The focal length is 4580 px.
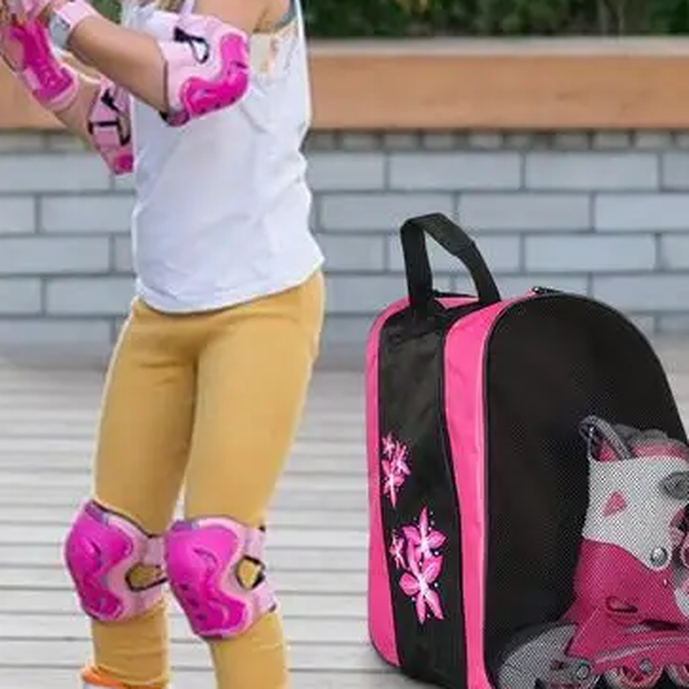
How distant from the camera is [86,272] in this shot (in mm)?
8655

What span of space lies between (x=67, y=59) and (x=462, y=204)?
138 inches

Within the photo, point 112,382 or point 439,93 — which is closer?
point 112,382

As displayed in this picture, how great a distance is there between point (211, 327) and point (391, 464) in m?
0.64

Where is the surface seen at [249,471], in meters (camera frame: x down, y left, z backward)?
(0.13, 0.10, -4.70)

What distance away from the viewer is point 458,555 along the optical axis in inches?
205

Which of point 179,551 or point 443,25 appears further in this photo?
point 443,25

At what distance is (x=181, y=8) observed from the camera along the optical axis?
465 centimetres

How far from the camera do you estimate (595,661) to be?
5235 mm

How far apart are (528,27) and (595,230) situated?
88 cm

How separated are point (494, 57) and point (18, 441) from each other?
4.48 ft

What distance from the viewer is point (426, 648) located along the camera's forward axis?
5.34m

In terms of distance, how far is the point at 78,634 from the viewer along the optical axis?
5.76m

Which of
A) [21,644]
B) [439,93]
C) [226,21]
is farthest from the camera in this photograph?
[439,93]

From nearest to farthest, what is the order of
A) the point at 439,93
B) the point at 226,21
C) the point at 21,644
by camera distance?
the point at 226,21 → the point at 21,644 → the point at 439,93

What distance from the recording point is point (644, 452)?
5.25 meters

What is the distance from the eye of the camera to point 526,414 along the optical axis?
5.20 m

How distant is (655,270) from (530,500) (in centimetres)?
355

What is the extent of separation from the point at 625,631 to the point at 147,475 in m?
0.69

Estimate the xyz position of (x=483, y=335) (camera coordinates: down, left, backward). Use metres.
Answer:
(-0.01, -0.16, -5.15)

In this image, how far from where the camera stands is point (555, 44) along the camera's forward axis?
8.74 meters

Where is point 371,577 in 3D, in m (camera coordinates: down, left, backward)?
(0.28, -0.03, -5.53)
